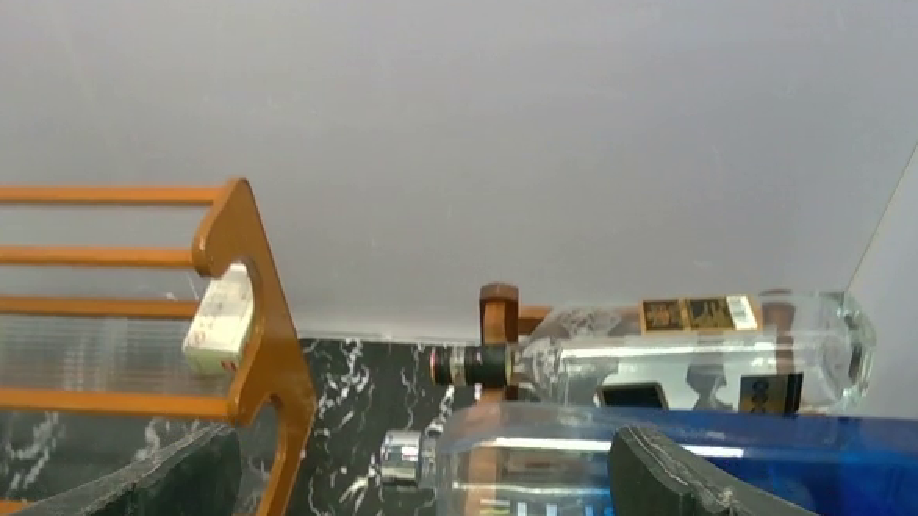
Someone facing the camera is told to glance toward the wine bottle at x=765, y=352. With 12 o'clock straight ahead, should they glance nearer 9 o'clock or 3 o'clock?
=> 9 o'clock.
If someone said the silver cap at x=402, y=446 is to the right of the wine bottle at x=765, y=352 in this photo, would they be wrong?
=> Yes.
